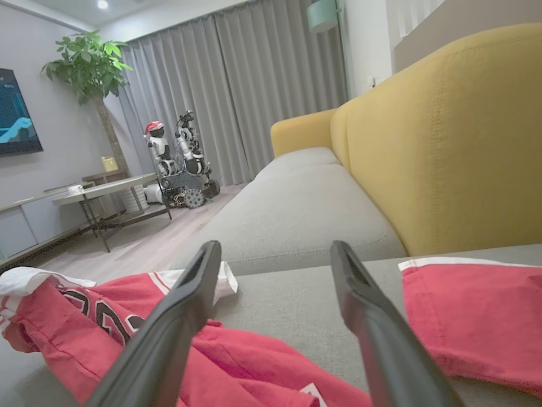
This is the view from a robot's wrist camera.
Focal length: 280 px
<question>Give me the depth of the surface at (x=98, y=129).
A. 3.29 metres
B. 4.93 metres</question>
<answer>A</answer>
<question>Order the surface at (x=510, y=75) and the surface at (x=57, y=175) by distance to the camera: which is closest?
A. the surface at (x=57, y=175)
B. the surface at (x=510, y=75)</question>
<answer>B</answer>
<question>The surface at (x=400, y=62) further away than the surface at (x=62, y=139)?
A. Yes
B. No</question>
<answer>B</answer>
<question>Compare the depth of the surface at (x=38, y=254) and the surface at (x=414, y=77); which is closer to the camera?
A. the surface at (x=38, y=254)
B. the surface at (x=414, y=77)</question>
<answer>B</answer>
